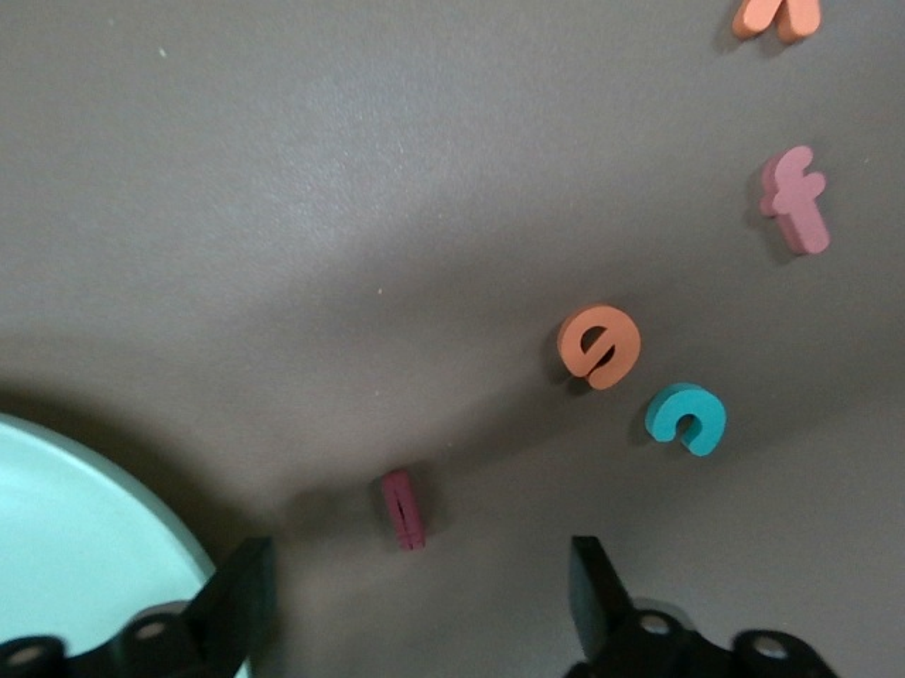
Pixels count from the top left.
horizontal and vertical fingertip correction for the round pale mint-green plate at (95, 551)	left by 109 mm and down by 7 mm
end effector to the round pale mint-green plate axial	14 mm
